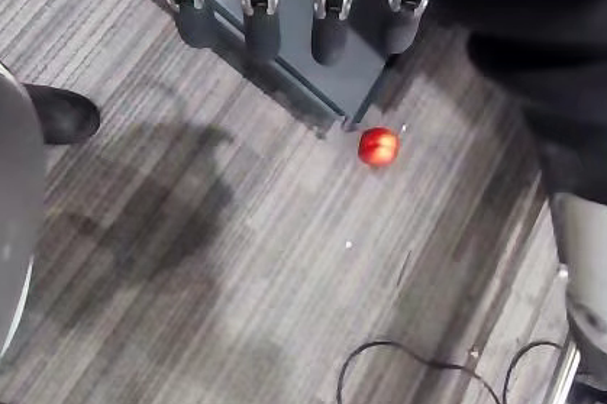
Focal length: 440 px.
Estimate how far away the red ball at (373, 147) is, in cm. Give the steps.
Actual size: about 6.6 cm
Edges: (358, 147), (399, 147)
Size in the image = 399 - 358 = 41 px
Distance = focal length * actual size / size in the image = 440 * 6.6 / 41 = 70.8 cm
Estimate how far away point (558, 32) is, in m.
0.061
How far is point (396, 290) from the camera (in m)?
0.784
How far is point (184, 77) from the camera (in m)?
0.639
